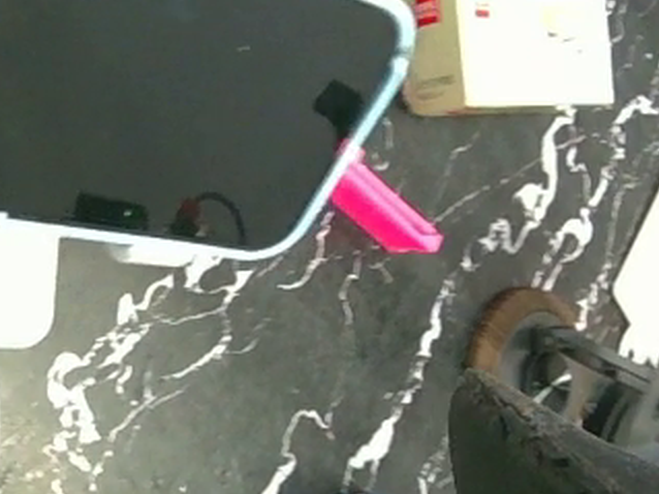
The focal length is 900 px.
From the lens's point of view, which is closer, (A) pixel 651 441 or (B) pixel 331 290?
(B) pixel 331 290

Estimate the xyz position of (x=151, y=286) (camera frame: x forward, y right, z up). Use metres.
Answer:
(0.304, -0.062, -0.014)

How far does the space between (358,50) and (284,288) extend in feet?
0.496

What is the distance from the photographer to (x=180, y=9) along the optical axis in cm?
17.9

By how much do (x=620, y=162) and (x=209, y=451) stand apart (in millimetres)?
312

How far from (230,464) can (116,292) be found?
8.0 cm

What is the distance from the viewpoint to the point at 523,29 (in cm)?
39.6

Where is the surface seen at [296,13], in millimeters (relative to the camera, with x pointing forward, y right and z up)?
(194, -8, 50)

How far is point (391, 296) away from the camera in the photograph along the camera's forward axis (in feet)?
1.273

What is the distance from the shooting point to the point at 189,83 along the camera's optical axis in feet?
0.625

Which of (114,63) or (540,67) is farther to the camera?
(540,67)

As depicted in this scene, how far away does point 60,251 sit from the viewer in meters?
0.280

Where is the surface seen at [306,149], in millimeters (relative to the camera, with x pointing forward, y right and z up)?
(219, -6, 24)

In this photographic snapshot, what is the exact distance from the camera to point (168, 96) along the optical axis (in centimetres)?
18.9

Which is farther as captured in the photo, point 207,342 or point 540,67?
point 540,67

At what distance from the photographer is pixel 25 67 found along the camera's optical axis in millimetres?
168

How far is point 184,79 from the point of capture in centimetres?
18.9

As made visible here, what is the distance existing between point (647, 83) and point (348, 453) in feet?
1.010

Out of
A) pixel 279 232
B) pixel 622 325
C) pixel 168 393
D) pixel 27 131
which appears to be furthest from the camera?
pixel 622 325

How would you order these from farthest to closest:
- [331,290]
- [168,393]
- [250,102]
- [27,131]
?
[331,290] > [168,393] > [250,102] > [27,131]

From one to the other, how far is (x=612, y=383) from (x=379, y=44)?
1.010 ft

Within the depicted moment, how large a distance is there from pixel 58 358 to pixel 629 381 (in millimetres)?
298

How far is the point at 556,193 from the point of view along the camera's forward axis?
0.477 meters
